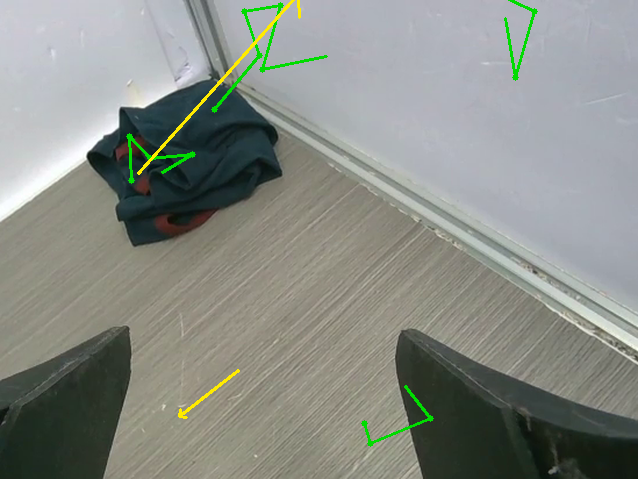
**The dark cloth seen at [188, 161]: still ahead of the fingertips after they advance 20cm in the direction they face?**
yes

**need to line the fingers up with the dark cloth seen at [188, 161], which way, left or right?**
left

